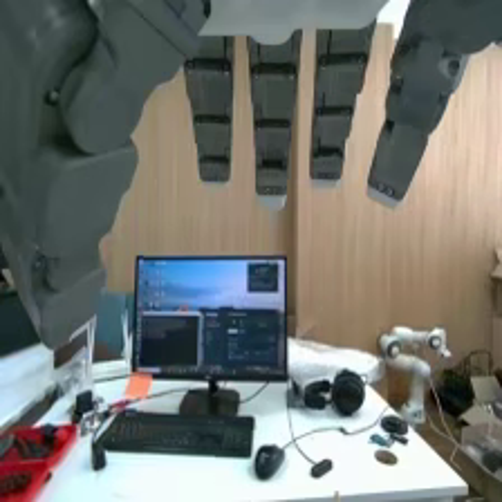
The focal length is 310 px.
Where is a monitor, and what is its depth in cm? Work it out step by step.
Position in the image: (214, 319)
Edge pixels: (135, 326), (285, 326)
Span in pixels = 285 - 135 = 150 px
Actual span ≈ 52.7 cm
Distance = focal length * actual span / span in pixels = 310 * 52.7 / 150 = 108.9 cm
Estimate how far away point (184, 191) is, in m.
2.75
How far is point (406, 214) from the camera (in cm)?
281.6
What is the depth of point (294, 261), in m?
2.68
